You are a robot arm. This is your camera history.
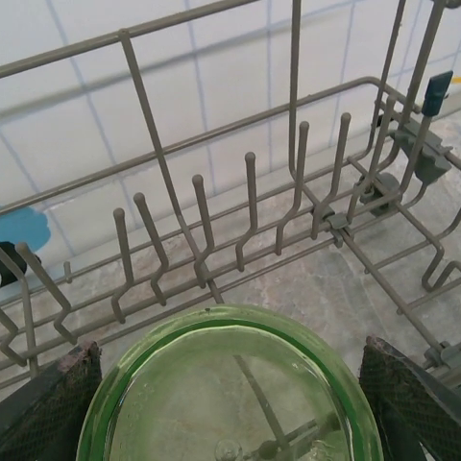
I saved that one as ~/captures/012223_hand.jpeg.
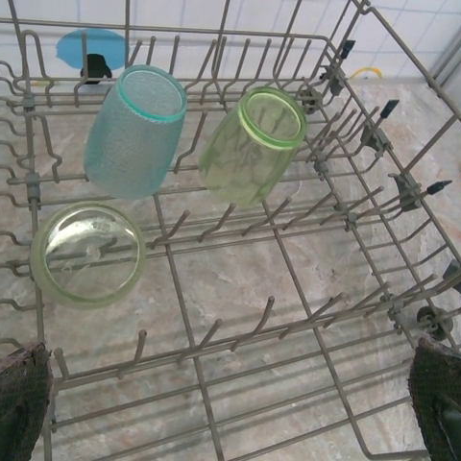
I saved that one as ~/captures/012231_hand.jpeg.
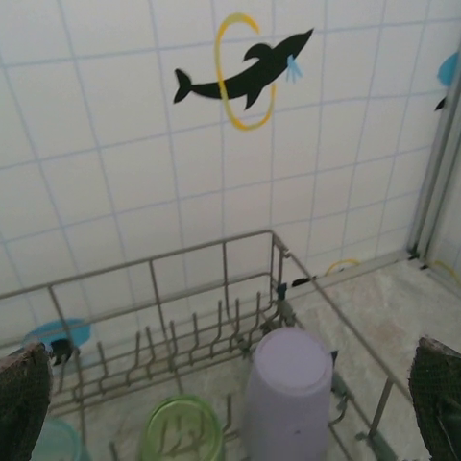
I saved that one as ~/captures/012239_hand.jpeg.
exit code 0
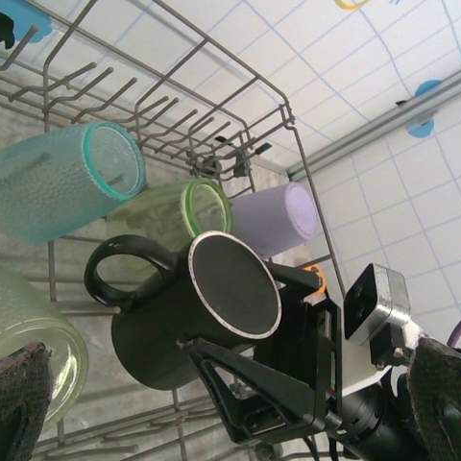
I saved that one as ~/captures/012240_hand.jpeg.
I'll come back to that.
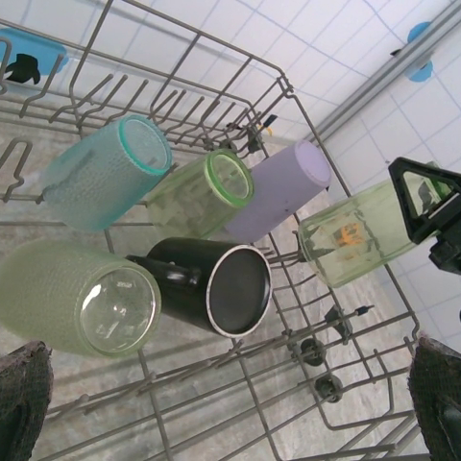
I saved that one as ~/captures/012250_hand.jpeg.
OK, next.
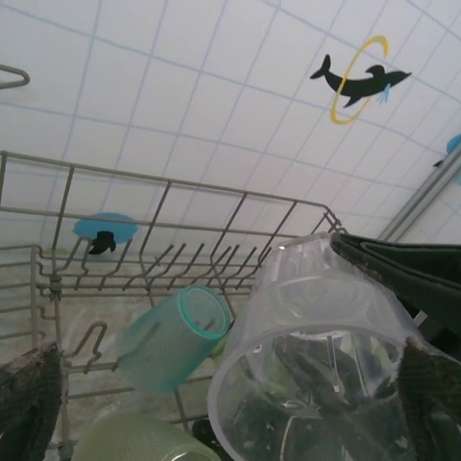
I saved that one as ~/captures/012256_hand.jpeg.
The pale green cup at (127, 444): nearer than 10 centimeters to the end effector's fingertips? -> no
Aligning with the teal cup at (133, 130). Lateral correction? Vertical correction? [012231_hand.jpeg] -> left: 7.2 centimeters, up: 1.2 centimeters
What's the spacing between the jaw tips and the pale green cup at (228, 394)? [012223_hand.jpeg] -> 0.8 centimeters
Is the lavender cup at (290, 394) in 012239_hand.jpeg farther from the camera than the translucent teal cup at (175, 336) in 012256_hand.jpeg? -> no
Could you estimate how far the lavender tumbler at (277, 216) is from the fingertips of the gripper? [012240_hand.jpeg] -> 27.1 centimeters
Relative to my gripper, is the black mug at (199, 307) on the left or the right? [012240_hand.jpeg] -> left
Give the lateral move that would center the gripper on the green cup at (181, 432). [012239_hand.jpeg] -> left: 3.7 centimeters
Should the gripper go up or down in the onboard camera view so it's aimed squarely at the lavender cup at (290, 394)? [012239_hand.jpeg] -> down
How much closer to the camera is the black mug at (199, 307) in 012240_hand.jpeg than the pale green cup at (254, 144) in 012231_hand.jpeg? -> 9.4 centimeters
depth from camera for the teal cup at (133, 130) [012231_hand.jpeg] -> 28.1 centimeters
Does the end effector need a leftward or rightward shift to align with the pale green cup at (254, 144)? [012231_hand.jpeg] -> right
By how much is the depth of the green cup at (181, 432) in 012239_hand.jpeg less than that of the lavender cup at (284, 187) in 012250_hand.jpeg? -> 11.4 centimeters
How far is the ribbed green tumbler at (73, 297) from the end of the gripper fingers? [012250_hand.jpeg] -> 14.2 centimeters
